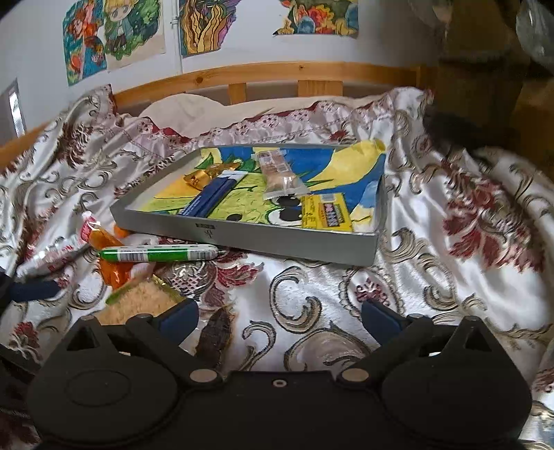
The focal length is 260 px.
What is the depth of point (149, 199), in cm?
37.9
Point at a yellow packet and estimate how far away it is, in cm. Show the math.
Pixel: (325, 211)
Edge pixels: (302, 213), (348, 212)
Size in pixels = √((348 - 302)² + (213 - 212)²) = 46 px
Real size ≈ 5.0 cm
Depth = focal length · real size / size in pixels = 260 · 5.0 / 46 = 28.3 cm
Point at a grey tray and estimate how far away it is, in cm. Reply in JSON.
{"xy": [242, 238], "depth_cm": 25.2}
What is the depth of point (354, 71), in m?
0.55
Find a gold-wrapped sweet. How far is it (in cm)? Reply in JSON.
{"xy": [199, 177], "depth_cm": 38.9}
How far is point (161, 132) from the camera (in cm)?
53.3
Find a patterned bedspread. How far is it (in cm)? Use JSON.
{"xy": [346, 294], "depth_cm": 22.1}
